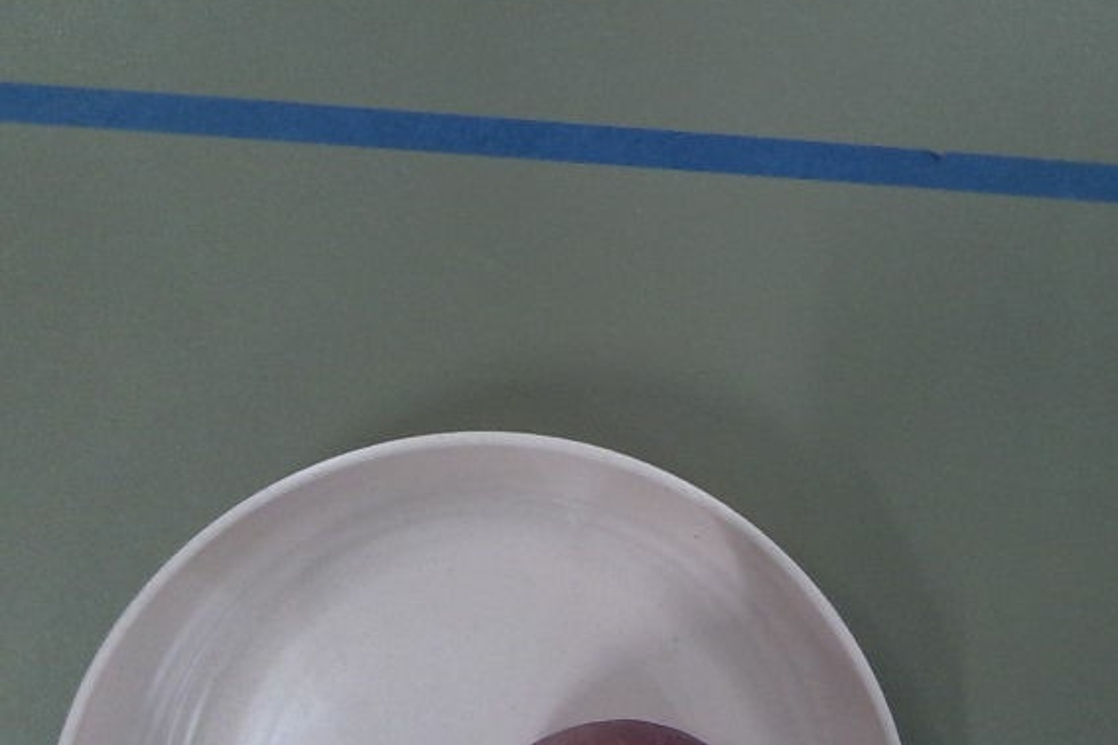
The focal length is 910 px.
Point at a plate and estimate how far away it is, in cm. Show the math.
Location: (304, 702)
Opposite edges: (99, 651), (858, 651)
Size in pixels = 858 - 99 = 759 px
Actual size ≈ 17.3 cm
Depth = focal length × actual size / size in pixels = 910 × 17.3 / 759 = 20.7 cm
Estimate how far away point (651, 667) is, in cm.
23.1
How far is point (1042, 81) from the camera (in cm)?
23.8
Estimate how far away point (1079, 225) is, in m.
0.239
